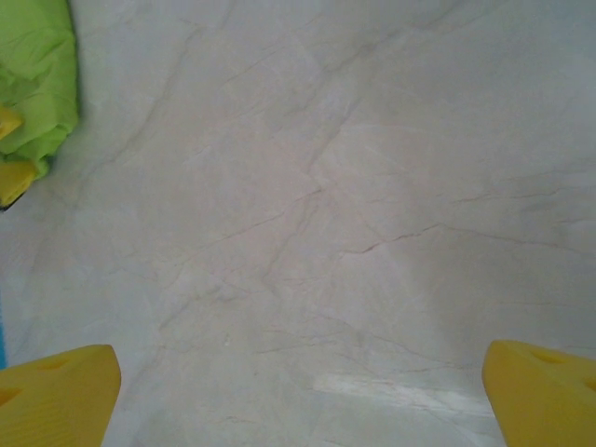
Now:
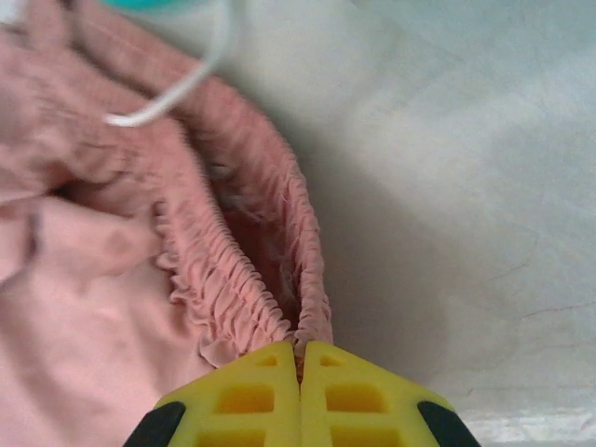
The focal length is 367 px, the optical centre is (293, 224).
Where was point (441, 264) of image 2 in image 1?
[566, 86]
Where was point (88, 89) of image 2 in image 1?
out of view
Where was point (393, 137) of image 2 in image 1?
out of view
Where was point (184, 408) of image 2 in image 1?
on the gripper
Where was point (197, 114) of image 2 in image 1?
out of view
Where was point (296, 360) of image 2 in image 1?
on the gripper
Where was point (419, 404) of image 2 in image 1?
on the gripper
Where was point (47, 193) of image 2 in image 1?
out of view
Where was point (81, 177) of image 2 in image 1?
out of view
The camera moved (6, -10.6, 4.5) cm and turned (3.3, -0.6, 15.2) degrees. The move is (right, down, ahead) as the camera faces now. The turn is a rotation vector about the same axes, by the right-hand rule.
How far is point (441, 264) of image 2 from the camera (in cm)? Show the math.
In image 1: (566, 86)
Lens distortion: small
Corrected for the turn = (566, 86) rotated by (-3.3, 0.6, -15.2) degrees = (523, 43)
Shift in y = 43 - 264 = -221 px
Pixels from centre = 43 - 224 = -181 px
Depth = (focal length * move down - pixels from centre * move ahead) / shift = (367 * (-10.6) - (-181) * 4.5) / (-221) = (-3890.2 - (-814.5)) / (-221) = -3075.7 / (-221) = 13.9 cm
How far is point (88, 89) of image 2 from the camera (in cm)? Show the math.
In image 1: out of view, so can't triangulate
Estimated depth: about 19.3 cm
